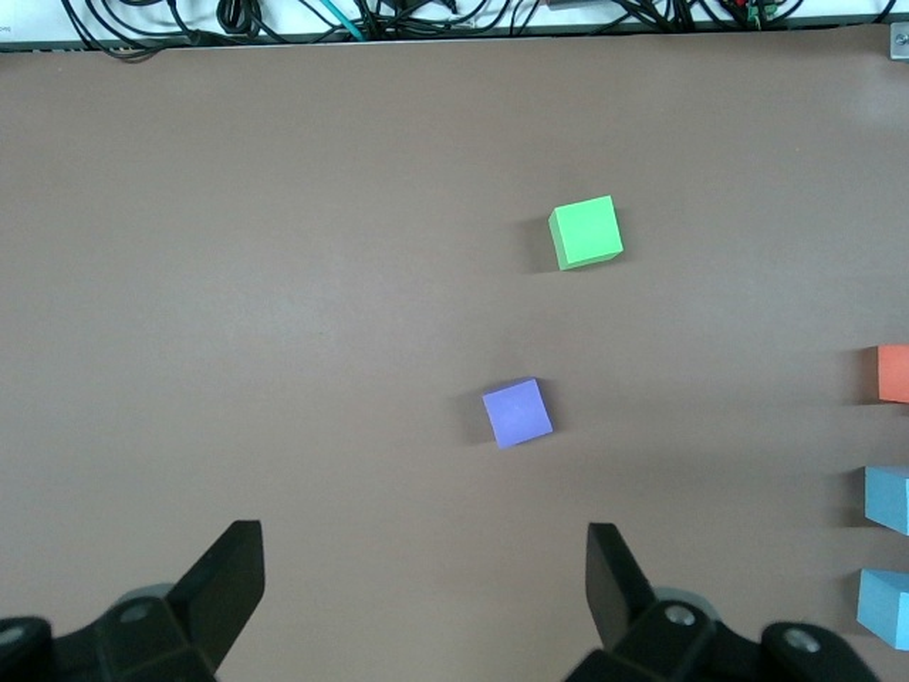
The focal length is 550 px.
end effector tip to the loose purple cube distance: 42.7 centimetres
